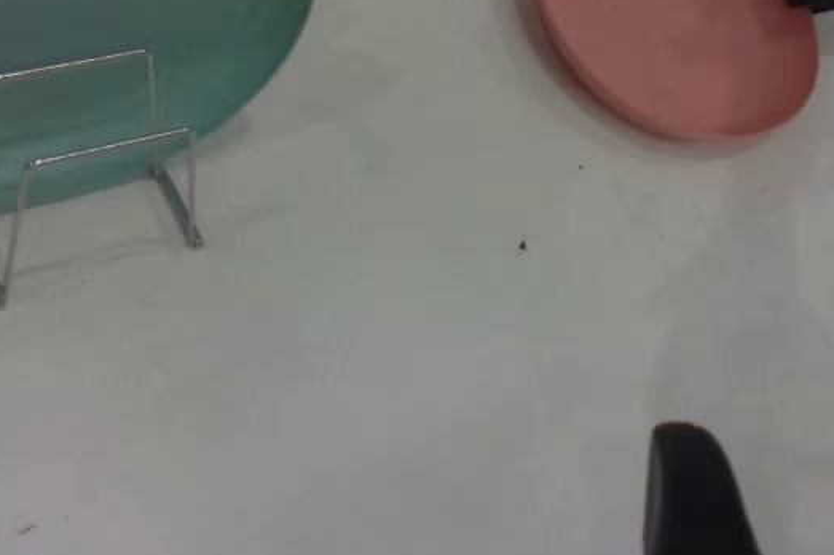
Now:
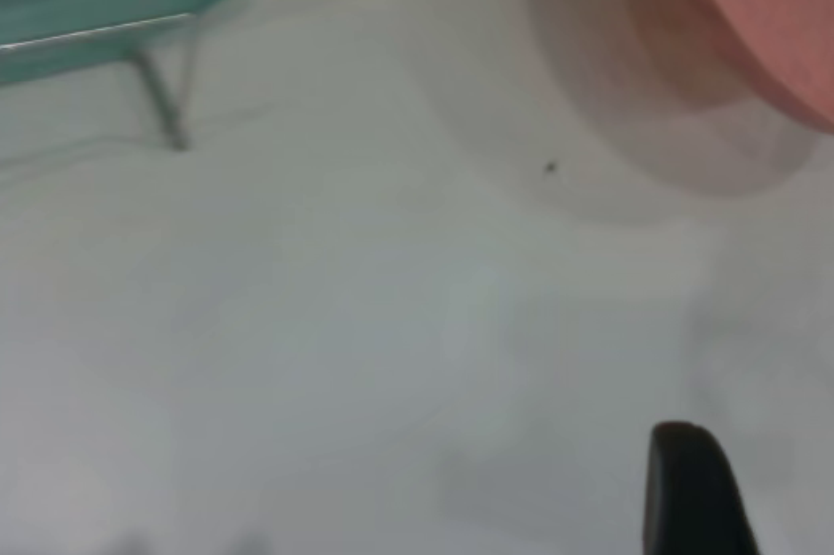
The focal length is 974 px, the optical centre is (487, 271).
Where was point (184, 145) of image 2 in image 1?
[197, 244]
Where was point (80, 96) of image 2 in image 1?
[111, 209]
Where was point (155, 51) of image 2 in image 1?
[172, 169]
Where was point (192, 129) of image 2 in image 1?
[203, 229]
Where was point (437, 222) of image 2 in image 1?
[420, 297]
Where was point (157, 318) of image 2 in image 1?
[176, 388]
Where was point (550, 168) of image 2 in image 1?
[521, 246]
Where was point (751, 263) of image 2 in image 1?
[715, 322]
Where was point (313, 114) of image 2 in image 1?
[308, 212]
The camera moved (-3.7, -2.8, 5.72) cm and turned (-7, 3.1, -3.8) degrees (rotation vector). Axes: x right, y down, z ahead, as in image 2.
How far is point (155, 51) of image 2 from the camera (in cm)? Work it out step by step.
Match in image 1: (172, 169)
Lens distortion: small
With the camera's turn undone = (172, 169) rotated by (7, -3.1, 3.8) degrees = (117, 20)
Disparity in x = 117 - 155 = -38 px
Pixels from centre = 117 - 487 = -370 px
Depth = (focal length × move right - pixels from centre × move ahead) / disparity = (974 × (-3.7) - (-370) × 5.72) / (-38) = (-3603.8 - (-2116.4)) / (-38) = -1487.4 / (-38) = 39.1 cm
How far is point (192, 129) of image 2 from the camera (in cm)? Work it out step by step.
Match in image 1: (203, 229)
Lens distortion: small
With the camera's turn undone = (203, 229) rotated by (7, -3.1, 3.8) degrees = (148, 86)
Disparity in x = 148 - 192 = -44 px
Pixels from centre = 148 - 487 = -339 px
Depth = (focal length × move right - pixels from centre × move ahead) / disparity = (974 × (-3.7) - (-339) × 5.72) / (-44) = (-3603.8 - (-1939.08)) / (-44) = -1664.72 / (-44) = 37.8 cm
